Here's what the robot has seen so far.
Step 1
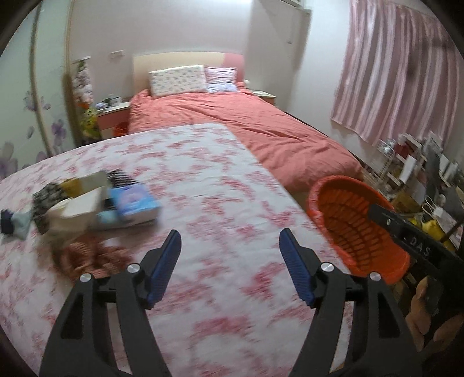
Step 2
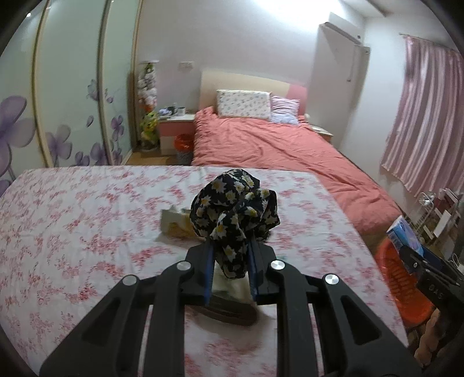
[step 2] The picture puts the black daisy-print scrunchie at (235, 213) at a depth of 10.8 centimetres.
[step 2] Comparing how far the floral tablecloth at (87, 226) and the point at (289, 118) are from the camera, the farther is the point at (289, 118).
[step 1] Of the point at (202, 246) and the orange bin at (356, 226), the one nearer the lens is the point at (202, 246).
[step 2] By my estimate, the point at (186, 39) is 155.0 centimetres from the camera.
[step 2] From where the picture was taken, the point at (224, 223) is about 10.4 centimetres away.
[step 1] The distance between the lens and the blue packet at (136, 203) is 20.2 centimetres.
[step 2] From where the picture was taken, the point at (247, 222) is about 11.1 centimetres away.
